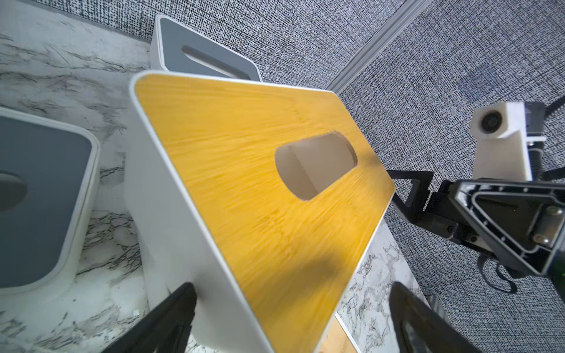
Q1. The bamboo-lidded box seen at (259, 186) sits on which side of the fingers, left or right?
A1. left

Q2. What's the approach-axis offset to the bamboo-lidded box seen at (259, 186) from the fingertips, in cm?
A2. about 2 centimetres

